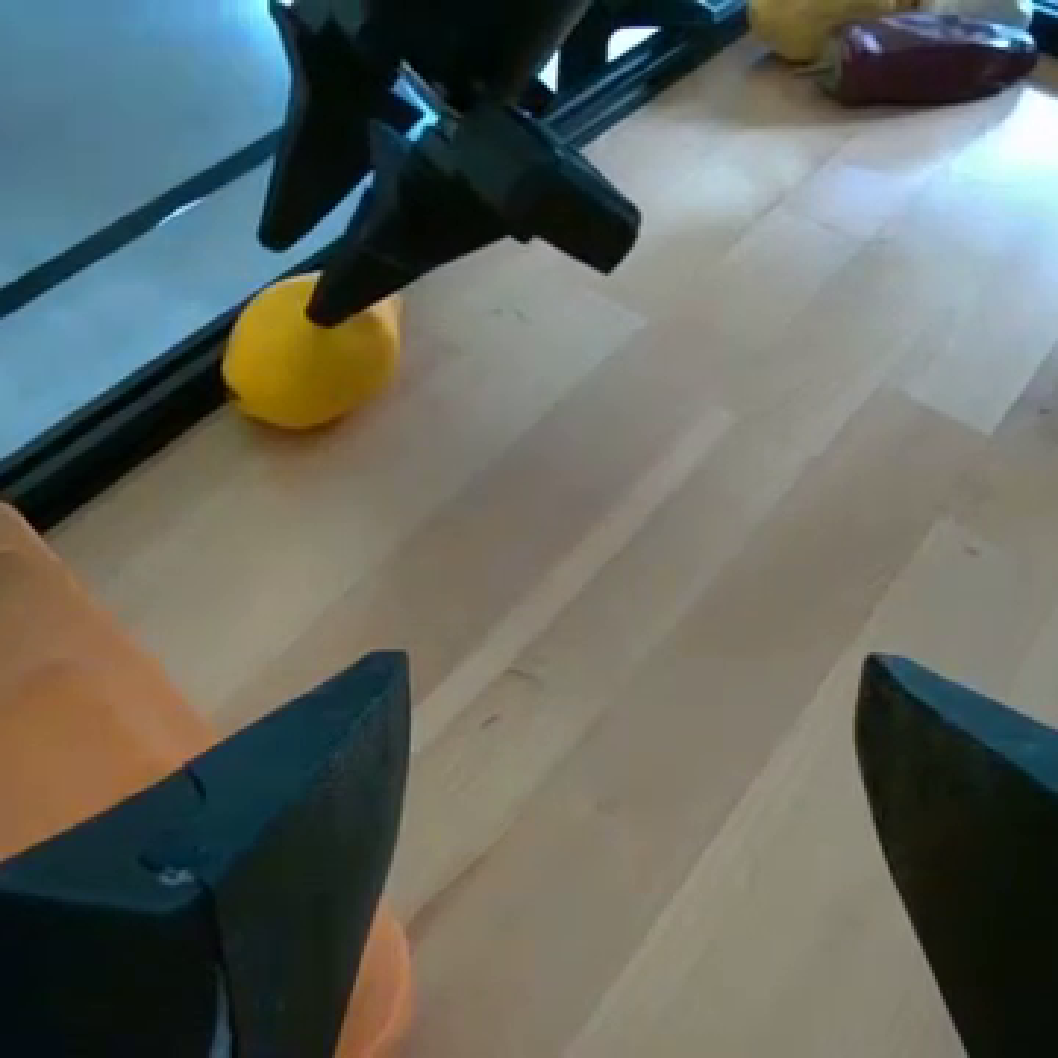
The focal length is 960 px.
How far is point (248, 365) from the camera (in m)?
0.345
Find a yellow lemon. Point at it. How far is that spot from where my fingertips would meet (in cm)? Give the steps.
Where the fingertips would meet: pixel (631, 705), depth ≈ 11.0 cm
Yellow lemon: pixel (304, 368), depth ≈ 34.6 cm
Ahead = object depth − fingertip depth = 34.6 − 11.0 = 23.6 cm
Right of the fingertips ≈ -9.7 cm
Down from the fingertips ≈ -8.1 cm
Distance = √(ahead² + right² + down²) = √(23.6² + (-9.7)² + (-8.1)²) = 26.8 cm
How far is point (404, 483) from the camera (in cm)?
34.8
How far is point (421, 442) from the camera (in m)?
0.360
